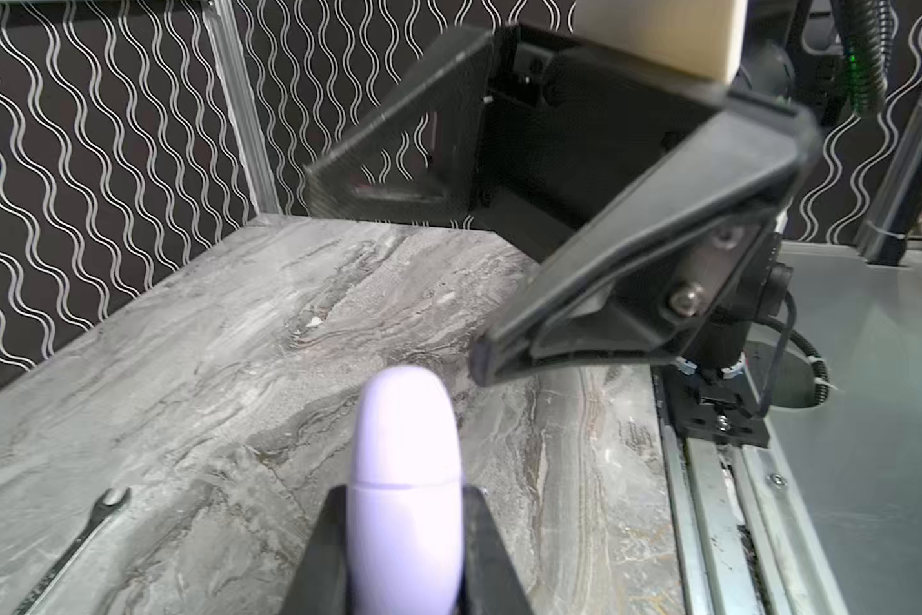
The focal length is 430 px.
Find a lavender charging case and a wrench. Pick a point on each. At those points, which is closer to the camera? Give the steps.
Lavender charging case: pixel (402, 529), depth ≈ 6.7 cm
Wrench: pixel (106, 508), depth ≈ 37.2 cm
Compare the depths: 6.7 < 37.2
Closer: lavender charging case
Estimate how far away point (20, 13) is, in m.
0.537
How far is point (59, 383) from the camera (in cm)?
51.4
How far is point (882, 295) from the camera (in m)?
0.511
